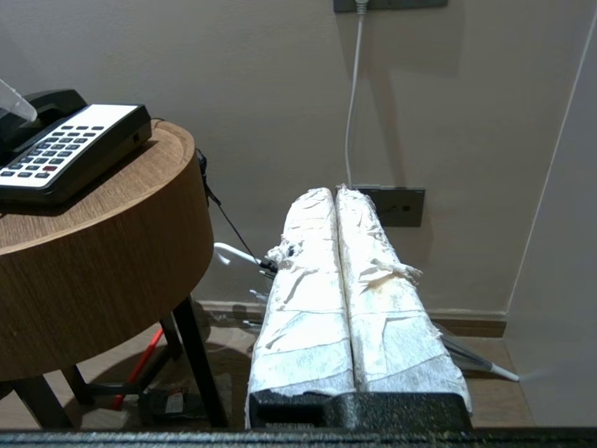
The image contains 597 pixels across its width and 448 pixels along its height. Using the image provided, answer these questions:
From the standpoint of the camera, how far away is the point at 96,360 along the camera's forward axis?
1.016 meters

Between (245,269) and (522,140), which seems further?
(245,269)

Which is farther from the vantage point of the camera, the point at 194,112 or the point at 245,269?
the point at 245,269

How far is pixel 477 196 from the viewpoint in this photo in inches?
31.01

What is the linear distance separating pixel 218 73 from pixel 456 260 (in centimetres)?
62.7

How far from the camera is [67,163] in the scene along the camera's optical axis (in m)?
0.440

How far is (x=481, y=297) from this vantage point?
0.944 metres

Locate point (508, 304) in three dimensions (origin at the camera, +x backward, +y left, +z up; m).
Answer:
(-0.946, -0.498, -0.192)

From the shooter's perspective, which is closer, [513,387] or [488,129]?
[488,129]

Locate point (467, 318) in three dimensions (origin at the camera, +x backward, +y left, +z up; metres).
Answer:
(-0.973, -0.412, -0.232)

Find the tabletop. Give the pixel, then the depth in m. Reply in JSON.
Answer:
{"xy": [86, 206], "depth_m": 0.430}

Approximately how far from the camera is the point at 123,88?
740 mm

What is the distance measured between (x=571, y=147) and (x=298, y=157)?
0.467 m

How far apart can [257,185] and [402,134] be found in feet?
0.993

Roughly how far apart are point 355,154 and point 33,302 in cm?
56.6

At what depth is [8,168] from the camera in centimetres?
43.9

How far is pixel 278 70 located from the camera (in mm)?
691

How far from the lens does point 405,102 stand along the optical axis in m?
0.697
